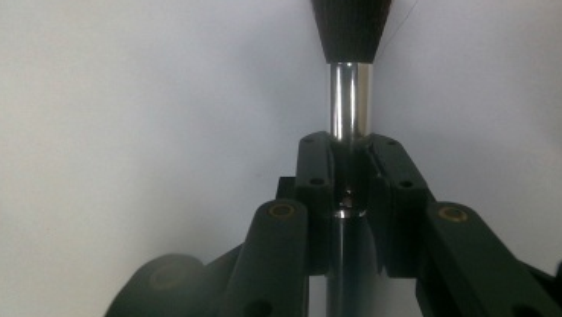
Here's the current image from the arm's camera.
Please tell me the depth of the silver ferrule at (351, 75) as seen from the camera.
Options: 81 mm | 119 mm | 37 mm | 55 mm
81 mm

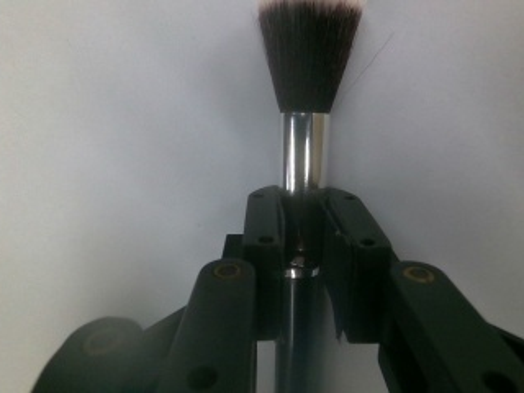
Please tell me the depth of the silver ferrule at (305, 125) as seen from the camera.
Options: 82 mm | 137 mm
82 mm

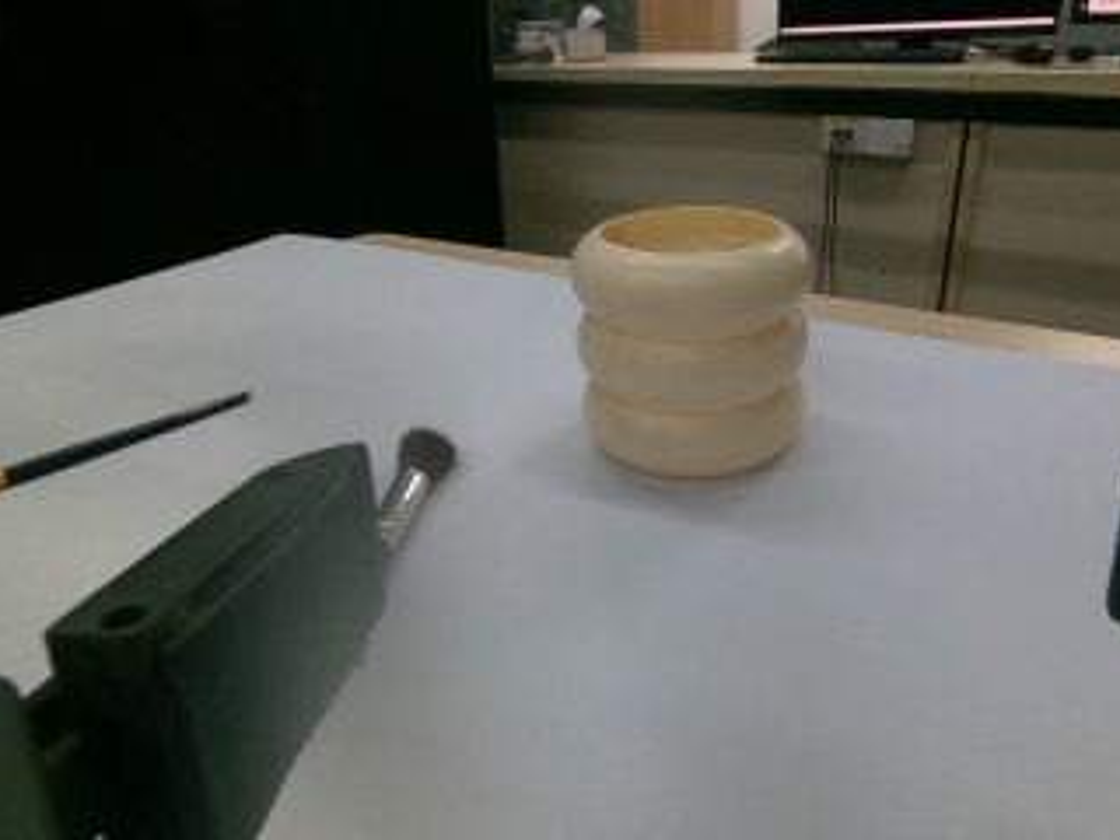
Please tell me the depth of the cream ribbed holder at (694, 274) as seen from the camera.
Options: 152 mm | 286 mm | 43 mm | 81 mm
286 mm

